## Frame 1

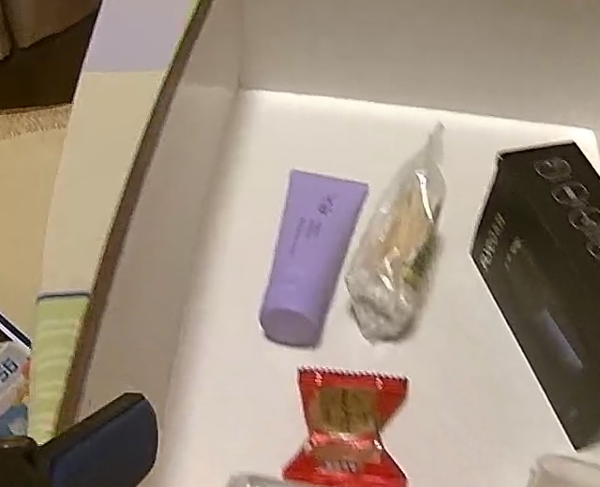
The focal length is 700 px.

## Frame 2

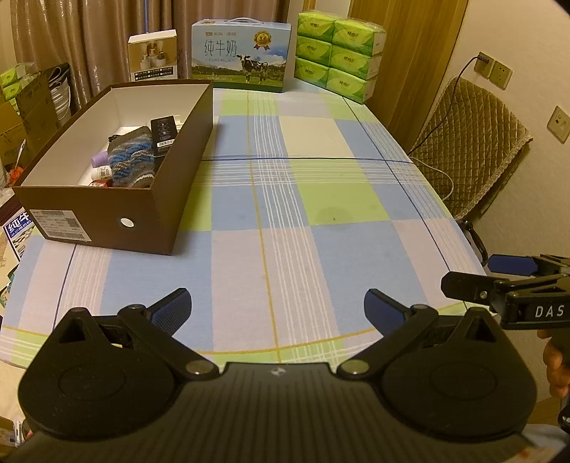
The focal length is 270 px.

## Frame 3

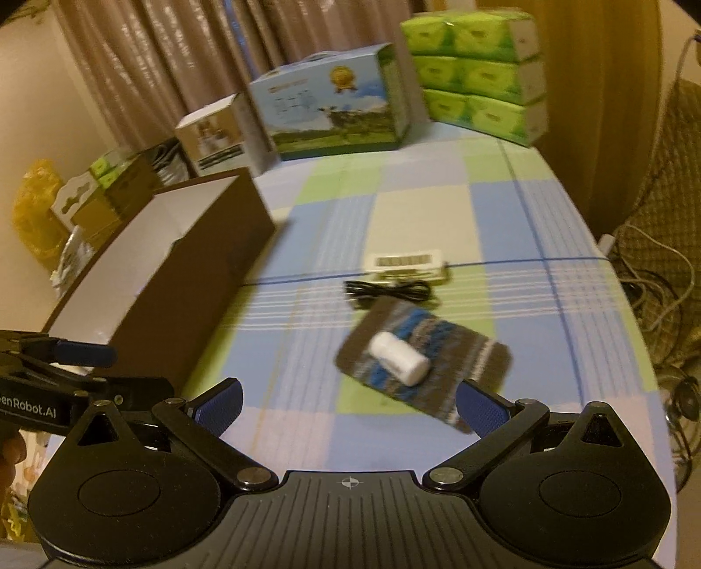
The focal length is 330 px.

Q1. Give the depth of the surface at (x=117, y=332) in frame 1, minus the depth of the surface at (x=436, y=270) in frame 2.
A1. -4.8 in

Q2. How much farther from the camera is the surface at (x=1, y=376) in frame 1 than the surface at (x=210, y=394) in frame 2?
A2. 18.4 in

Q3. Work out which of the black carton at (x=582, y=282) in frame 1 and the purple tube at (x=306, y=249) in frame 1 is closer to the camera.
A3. The black carton

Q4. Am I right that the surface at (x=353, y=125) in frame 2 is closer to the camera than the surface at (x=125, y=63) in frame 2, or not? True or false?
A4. True

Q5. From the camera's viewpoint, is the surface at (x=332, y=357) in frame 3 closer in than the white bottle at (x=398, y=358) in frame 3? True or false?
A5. False

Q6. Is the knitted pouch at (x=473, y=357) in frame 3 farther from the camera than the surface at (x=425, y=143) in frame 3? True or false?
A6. False

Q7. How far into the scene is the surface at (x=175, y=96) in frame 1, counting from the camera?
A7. 11.7 in

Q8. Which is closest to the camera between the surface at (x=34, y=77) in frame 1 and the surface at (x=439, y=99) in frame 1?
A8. The surface at (x=439, y=99) in frame 1

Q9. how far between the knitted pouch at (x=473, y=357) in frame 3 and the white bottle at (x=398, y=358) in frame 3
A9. 2.6 in

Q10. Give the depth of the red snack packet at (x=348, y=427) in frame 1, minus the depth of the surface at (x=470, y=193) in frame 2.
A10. -18.5 in

